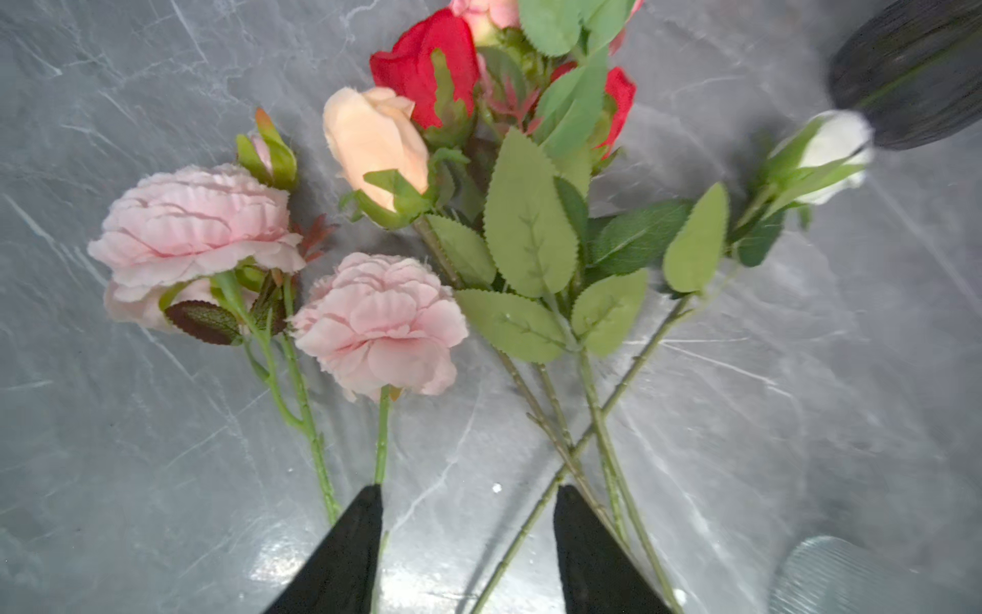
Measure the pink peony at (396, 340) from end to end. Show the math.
Physical span: about 6.8 cm
Endpoints: (331, 276), (446, 388)
Span in pixels = sqrt((446 - 331)^2 + (388 - 276)^2) = 161 px
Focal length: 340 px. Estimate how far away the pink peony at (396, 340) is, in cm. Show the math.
Depth = focal length * physical span / span in pixels = 340 * 6.8 / 161 = 14.4 cm
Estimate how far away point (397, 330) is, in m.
0.143
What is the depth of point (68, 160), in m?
0.175
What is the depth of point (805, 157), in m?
0.211
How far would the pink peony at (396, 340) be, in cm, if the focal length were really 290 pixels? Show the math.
Depth = focal length * physical span / span in pixels = 290 * 6.8 / 161 = 12.2 cm
